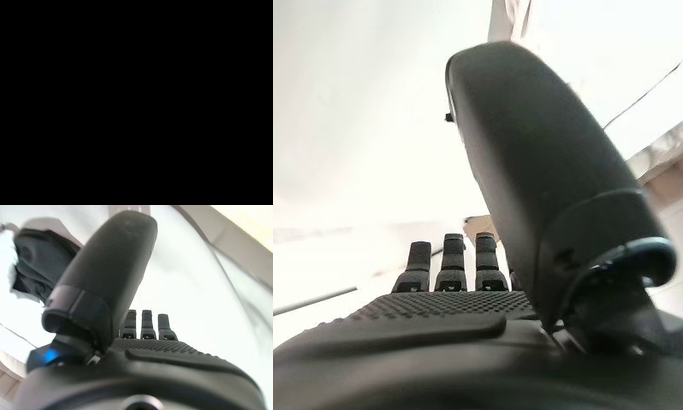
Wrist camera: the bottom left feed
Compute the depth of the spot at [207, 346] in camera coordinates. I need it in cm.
32.9 centimeters
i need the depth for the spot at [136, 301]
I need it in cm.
32.8 centimeters
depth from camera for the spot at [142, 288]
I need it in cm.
31.6 centimeters
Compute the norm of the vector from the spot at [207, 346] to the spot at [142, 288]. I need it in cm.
22.2 centimeters
